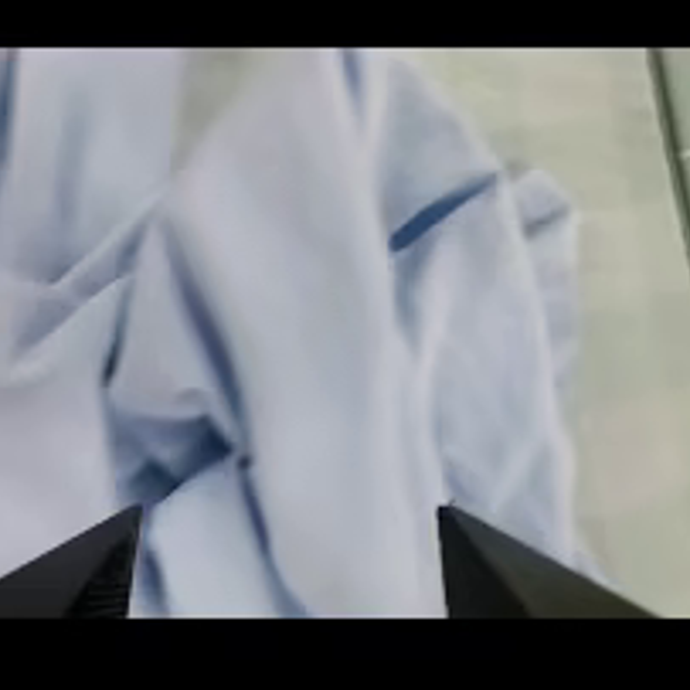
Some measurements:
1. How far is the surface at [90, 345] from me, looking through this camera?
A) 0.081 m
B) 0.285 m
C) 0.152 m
B
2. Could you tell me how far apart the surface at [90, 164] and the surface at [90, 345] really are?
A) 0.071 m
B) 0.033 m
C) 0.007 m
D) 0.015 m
A
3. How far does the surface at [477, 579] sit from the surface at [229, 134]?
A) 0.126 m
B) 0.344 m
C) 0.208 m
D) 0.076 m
C
